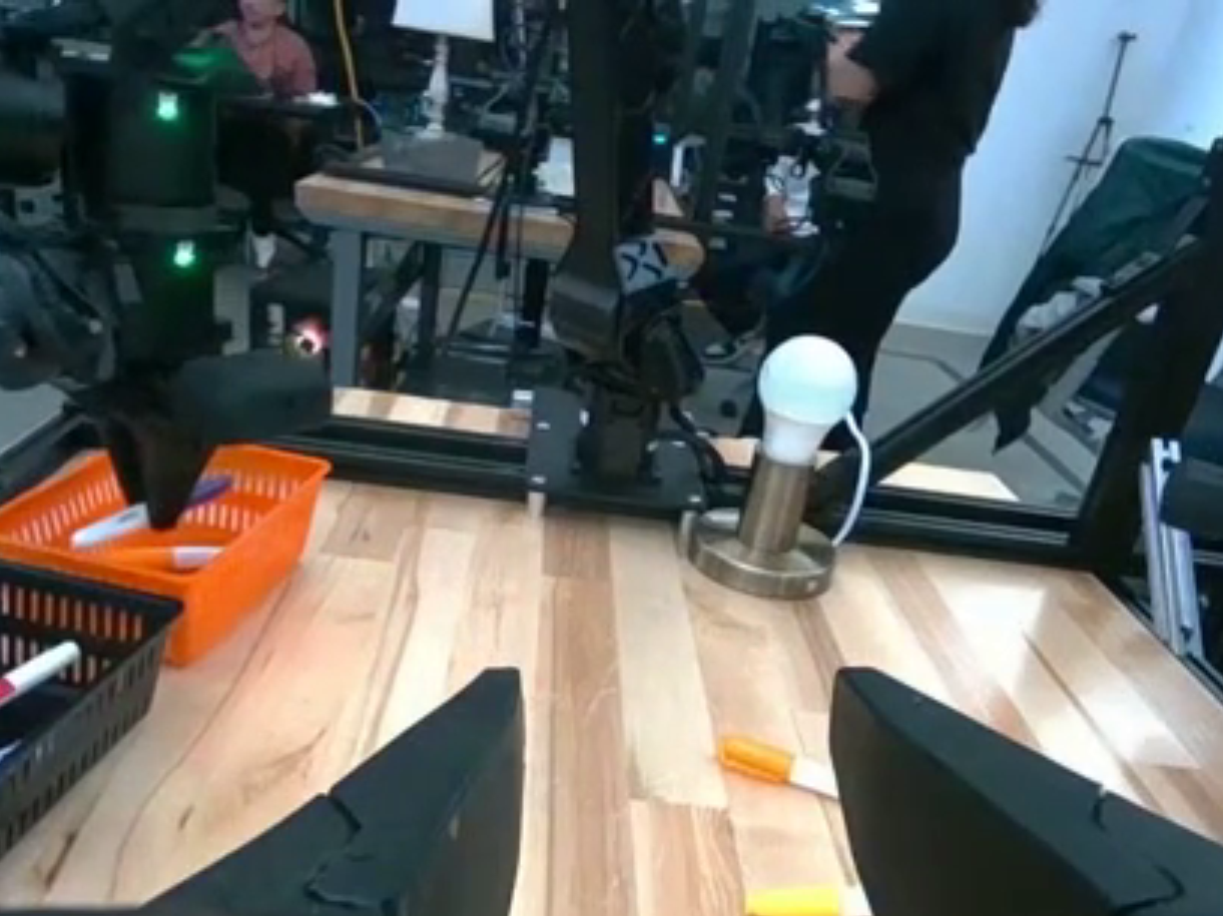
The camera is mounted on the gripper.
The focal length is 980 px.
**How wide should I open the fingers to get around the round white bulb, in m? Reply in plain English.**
To fit around the round white bulb, the fingers should spread 0.055 m.

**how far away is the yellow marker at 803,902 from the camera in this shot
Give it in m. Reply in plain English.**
The yellow marker at 803,902 appears at a camera distance of 0.374 m.

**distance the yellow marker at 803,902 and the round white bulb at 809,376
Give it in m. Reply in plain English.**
The direct distance between the yellow marker at 803,902 and the round white bulb at 809,376 works out to 0.311 m.

